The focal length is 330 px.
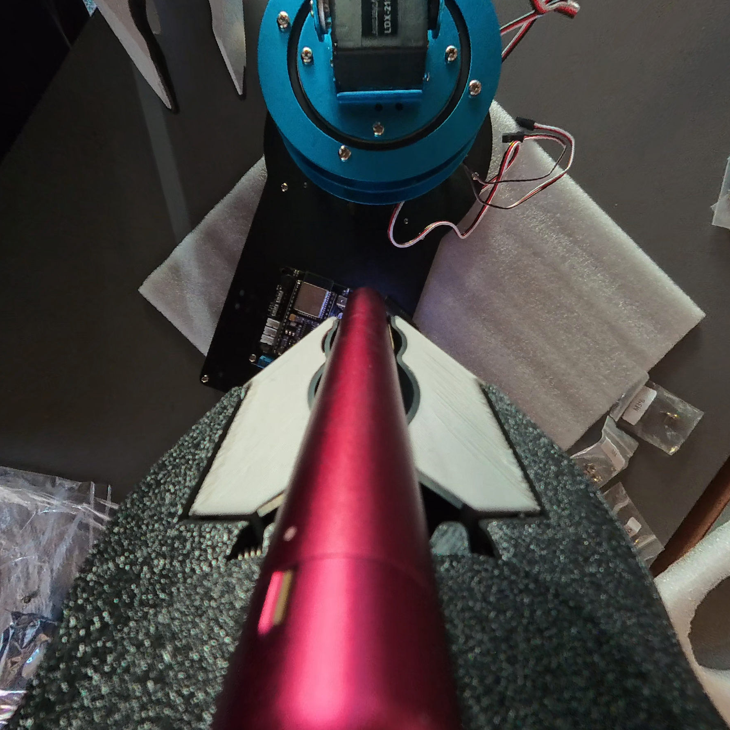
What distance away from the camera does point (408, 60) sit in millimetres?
137

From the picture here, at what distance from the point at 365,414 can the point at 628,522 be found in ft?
0.959

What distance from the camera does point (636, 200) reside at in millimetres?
236

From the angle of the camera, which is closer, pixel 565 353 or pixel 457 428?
pixel 457 428

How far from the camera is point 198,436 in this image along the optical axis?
0.263 ft

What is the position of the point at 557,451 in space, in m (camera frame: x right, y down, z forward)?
(0.044, 0.019, 0.075)

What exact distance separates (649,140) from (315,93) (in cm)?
24.7

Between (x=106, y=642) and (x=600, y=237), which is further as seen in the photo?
(x=600, y=237)

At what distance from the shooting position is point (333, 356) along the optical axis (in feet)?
0.323

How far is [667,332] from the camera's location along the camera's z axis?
0.787 ft

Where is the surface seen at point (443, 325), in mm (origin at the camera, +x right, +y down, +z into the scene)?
(59, -30, 243)

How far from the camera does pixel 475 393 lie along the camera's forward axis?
9.1cm

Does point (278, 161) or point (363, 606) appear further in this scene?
point (278, 161)

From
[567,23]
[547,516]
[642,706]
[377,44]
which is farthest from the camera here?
[567,23]

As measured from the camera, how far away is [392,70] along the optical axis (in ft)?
0.467

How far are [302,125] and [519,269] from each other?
172 mm

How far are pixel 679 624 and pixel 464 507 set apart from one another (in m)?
0.315

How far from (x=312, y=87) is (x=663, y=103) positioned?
260 millimetres

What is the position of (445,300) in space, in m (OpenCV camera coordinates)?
(0.060, -0.048, 0.241)

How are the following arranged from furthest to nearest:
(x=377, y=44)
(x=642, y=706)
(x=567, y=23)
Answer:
(x=567, y=23) → (x=377, y=44) → (x=642, y=706)

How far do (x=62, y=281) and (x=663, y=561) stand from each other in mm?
506

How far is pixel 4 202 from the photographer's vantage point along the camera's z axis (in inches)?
9.70

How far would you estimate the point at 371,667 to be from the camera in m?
0.040
